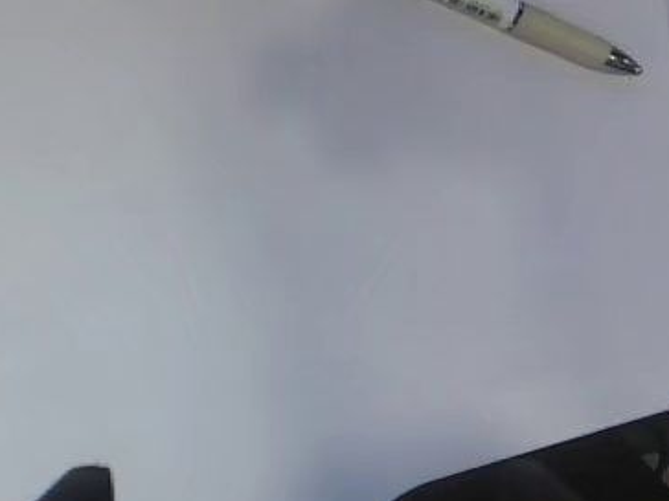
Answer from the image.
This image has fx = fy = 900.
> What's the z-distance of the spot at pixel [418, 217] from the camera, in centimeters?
34.9 centimeters.
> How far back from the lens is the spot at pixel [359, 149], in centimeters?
34.7 centimeters.
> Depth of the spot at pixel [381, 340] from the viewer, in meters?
0.345 meters.
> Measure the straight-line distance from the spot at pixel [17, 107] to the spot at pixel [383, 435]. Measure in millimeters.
182 millimeters.
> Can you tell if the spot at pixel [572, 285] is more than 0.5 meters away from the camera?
No.
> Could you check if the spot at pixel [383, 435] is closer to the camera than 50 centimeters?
Yes.
